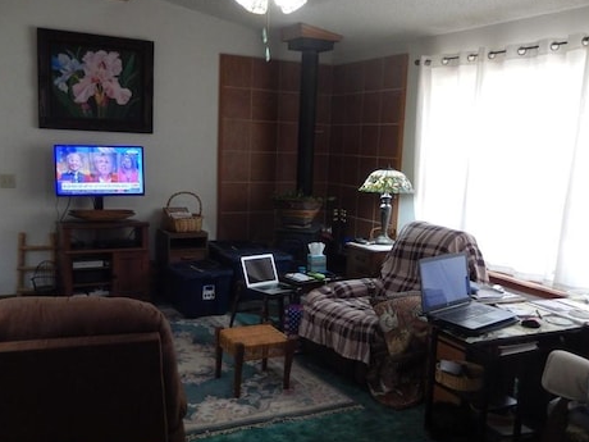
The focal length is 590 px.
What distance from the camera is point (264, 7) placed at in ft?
9.57

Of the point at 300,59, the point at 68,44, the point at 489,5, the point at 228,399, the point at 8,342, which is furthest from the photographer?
the point at 300,59

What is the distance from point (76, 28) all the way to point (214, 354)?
2.91 m

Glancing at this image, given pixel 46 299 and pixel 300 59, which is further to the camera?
pixel 300 59

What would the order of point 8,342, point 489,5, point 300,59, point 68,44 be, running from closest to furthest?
point 8,342 < point 489,5 < point 68,44 < point 300,59

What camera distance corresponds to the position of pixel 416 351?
3242mm

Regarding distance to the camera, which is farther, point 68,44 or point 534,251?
point 68,44

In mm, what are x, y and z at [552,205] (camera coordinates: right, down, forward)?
(1616, -95, 3694)

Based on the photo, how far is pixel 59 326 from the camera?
180 centimetres

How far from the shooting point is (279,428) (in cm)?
291

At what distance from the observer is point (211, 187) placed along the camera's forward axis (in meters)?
5.62

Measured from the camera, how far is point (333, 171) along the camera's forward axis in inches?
234

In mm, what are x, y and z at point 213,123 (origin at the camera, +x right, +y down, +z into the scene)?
(-752, -897, 5547)

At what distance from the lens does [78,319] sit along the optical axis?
1828 mm

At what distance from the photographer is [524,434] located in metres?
2.76

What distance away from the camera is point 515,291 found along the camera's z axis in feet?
12.8

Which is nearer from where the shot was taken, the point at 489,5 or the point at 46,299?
the point at 46,299

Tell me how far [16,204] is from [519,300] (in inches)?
155

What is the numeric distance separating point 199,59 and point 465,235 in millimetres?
3006

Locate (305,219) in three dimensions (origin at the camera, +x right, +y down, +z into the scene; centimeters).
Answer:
(10, -1, 519)

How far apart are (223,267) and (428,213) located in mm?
1758

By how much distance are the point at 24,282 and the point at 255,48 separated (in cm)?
293

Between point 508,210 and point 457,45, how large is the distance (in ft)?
4.41
